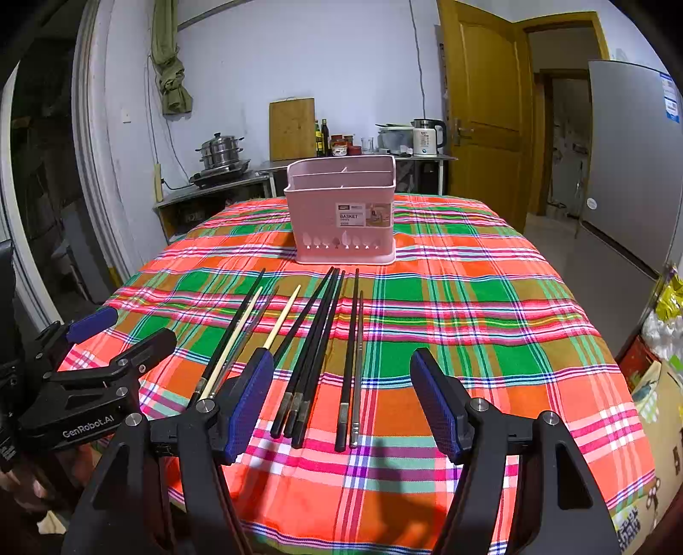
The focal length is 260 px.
Operator: Tell me how far it is between the black chopsticks at (310, 336) and the basket at (342, 214).
Robot: about 167 millimeters
Operator: Tell me how far it is between the surface at (495, 421) and the surface at (403, 278).
Robot: about 267 millimeters
Operator: Tell me how far it is between the surface at (178, 224) and the wooden chopstick at (280, 318).
Robot: about 1602 millimeters
Operator: Tell me how far it is between the surface at (434, 443) and the surface at (301, 75).
Robot: about 2000 millimeters
Operator: Tell me how far it is between the surface at (314, 470) and the surface at (223, 409).
Robot: about 110 millimeters
Operator: What's the camera's distance to the wooden chopstick at (280, 318)?
Robot: about 278 millimeters
Operator: distance camera the black chopsticks at (310, 336)
Robot: about 253 millimeters
